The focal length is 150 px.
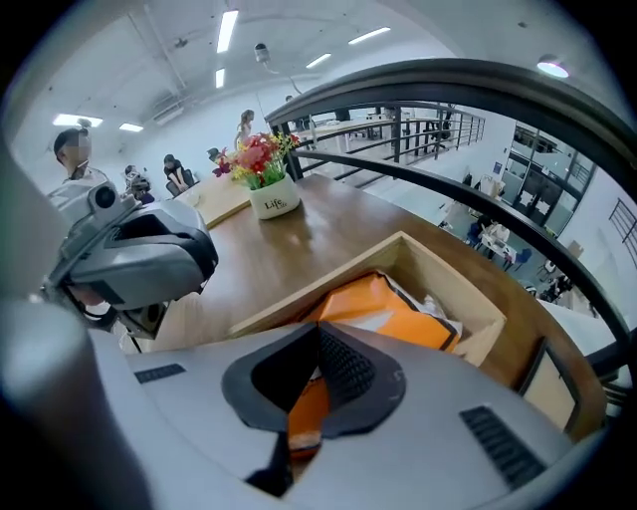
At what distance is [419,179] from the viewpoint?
0.936 ft

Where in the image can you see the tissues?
(383, 309)

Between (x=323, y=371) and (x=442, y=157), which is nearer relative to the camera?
(x=323, y=371)

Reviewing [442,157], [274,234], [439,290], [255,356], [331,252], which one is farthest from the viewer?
[442,157]

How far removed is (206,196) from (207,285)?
0.648m

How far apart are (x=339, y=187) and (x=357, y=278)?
0.334 meters

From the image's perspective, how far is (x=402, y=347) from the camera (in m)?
0.069

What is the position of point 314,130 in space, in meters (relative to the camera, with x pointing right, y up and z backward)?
(-0.044, 0.806, -0.861)

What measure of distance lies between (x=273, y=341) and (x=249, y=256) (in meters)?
0.243

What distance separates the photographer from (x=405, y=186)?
59.20 inches

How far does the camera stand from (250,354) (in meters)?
0.063

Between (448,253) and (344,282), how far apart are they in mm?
187

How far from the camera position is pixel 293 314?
0.387 ft

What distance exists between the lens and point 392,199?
1.379 meters

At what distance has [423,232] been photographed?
230mm

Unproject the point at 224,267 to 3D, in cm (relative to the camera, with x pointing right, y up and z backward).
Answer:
(-19.9, -3.5, -28.0)

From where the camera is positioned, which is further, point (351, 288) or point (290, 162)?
point (290, 162)

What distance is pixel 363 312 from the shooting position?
0.381ft
